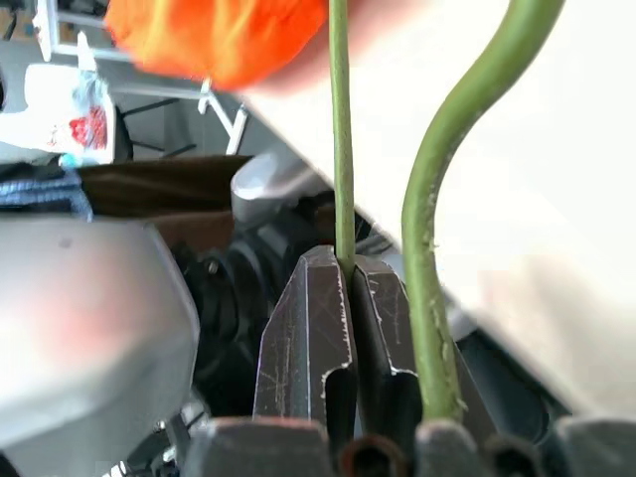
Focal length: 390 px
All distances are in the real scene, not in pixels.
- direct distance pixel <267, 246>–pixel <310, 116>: 0.182 meters
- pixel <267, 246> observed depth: 0.363 meters
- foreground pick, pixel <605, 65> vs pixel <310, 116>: Pixel <605, 65>
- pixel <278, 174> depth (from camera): 0.422 meters
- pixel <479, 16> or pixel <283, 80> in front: Pixel <479, 16>
